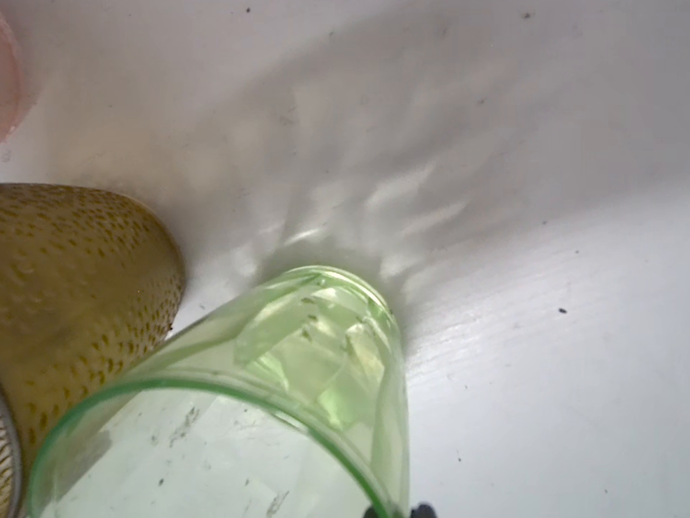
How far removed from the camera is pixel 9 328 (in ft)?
0.307

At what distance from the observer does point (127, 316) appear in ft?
0.408

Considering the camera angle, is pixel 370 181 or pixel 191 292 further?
pixel 191 292

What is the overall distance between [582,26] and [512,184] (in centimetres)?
4.2

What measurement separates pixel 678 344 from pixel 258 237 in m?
0.133

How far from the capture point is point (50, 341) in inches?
3.96

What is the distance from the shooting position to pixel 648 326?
13.6cm

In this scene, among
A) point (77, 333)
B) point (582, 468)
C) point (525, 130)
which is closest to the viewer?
point (77, 333)

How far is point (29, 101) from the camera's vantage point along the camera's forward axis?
15.6cm

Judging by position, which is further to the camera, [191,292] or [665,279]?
[191,292]

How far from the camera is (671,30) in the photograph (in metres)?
0.112

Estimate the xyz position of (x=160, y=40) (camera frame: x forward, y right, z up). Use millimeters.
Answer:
(142, -51, 58)

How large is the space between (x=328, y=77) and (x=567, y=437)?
0.131 metres

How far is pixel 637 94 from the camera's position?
118mm

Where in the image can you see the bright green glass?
(205, 484)

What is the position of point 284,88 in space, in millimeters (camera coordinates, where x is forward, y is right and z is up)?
(139, -16, 45)

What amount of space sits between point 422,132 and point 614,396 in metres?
0.099

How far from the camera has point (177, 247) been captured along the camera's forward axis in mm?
163
